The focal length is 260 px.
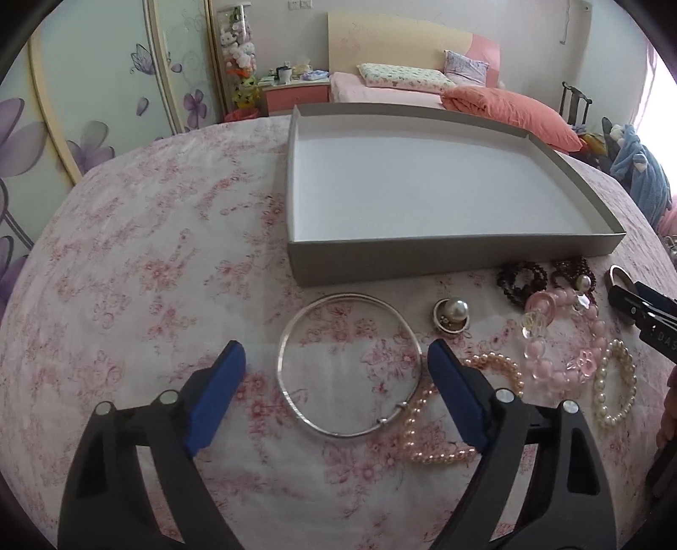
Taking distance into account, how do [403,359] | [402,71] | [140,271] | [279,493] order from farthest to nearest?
[402,71] → [140,271] → [403,359] → [279,493]

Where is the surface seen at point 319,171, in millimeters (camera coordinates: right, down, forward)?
(-15, -87, 204)

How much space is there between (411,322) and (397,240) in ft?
0.143

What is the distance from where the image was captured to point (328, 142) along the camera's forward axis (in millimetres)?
236

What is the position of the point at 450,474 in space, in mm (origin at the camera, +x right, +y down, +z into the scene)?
(51, 89, 82)

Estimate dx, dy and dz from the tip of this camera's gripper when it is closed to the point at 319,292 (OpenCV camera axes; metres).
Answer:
(-0.010, -0.026, 0.008)

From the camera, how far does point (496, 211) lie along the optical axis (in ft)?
0.597

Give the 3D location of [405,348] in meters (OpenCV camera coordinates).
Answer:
(0.033, 0.035, 0.120)

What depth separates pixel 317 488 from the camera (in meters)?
0.082

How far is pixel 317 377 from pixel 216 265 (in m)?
0.092

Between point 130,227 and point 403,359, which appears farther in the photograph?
point 130,227

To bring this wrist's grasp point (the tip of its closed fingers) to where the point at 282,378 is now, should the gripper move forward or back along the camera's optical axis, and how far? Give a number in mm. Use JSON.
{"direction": "back", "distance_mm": 19}

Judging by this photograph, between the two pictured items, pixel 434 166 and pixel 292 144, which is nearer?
pixel 292 144

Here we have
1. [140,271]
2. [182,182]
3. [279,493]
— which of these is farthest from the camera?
[182,182]

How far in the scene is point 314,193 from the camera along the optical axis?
0.185 metres

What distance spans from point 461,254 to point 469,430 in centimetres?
9.2

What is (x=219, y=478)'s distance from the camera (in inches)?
3.17

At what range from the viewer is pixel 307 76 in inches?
56.63

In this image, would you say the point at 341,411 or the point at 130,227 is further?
the point at 130,227

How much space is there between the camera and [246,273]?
14.6 centimetres

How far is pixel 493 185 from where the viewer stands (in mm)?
205

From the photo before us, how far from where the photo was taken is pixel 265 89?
1402mm

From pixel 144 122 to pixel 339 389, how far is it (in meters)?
1.360

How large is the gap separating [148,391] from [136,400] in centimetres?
1.0

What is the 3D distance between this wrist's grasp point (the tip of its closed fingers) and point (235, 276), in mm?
70

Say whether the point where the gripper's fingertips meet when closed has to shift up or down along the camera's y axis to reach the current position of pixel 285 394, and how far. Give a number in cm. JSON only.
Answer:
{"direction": "down", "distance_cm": 1.9}
